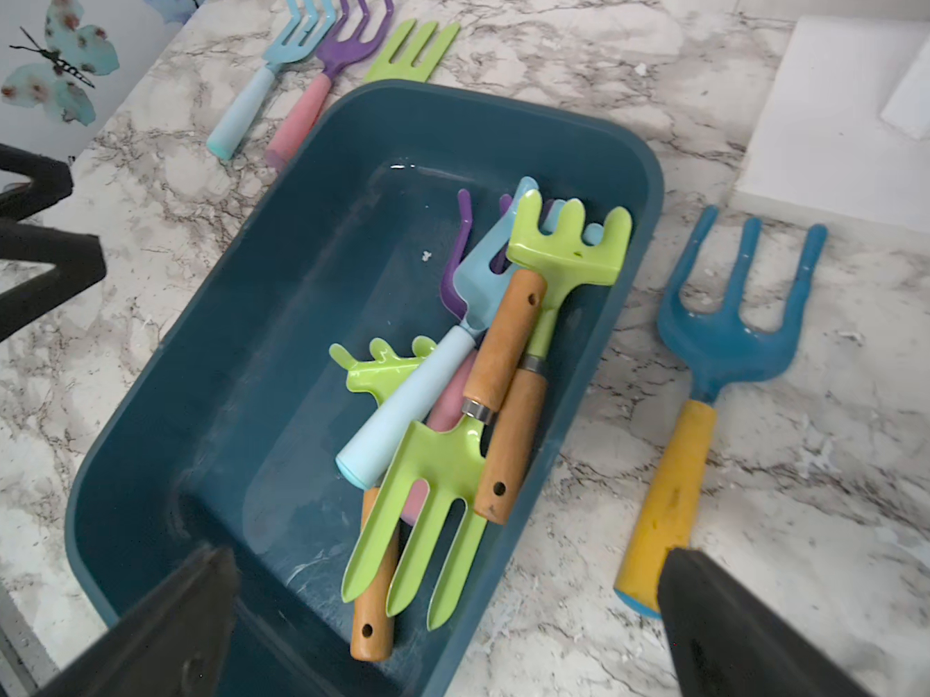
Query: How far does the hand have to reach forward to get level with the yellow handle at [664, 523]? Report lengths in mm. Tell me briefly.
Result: 99 mm.
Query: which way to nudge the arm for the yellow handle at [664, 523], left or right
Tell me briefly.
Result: From what I can see, right.
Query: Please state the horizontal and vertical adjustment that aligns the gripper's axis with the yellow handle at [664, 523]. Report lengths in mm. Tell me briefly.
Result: Go 110 mm right and 96 mm down.
